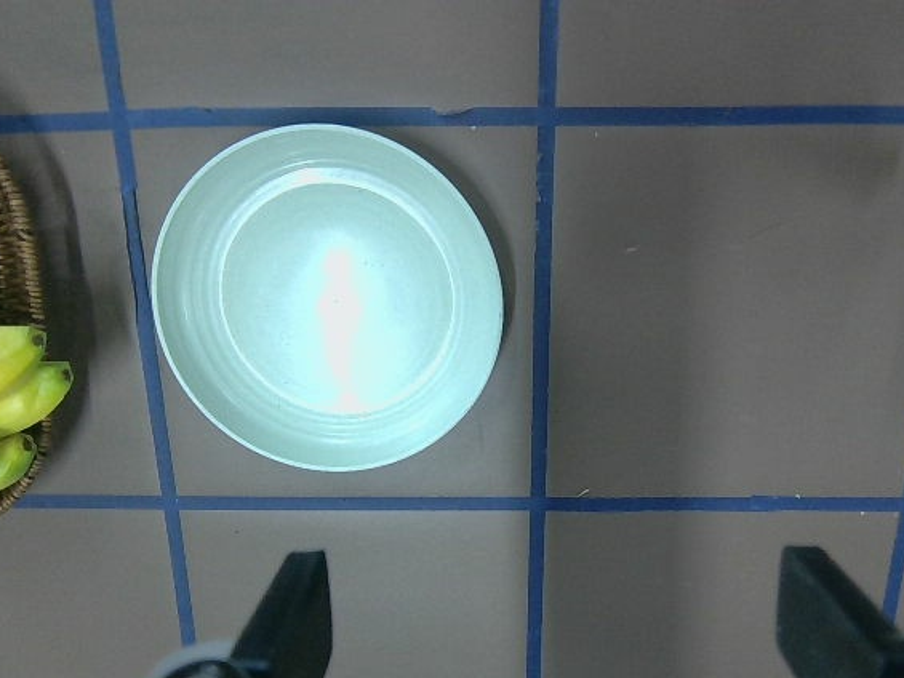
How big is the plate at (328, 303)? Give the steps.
Physical size: about 19.6 cm
Edges: (152, 298), (501, 298)
Size in pixels = 501 - 152 = 349 px
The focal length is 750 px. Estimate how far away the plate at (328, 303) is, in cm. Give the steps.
Distance = focal length * physical size / size in pixels = 750 * 19.6 / 349 = 42.1 cm
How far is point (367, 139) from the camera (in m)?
0.399
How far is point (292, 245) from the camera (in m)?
0.431
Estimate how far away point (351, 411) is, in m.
0.460
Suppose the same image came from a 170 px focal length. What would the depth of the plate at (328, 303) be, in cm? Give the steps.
Distance = focal length * physical size / size in pixels = 170 * 19.6 / 349 = 9.5 cm
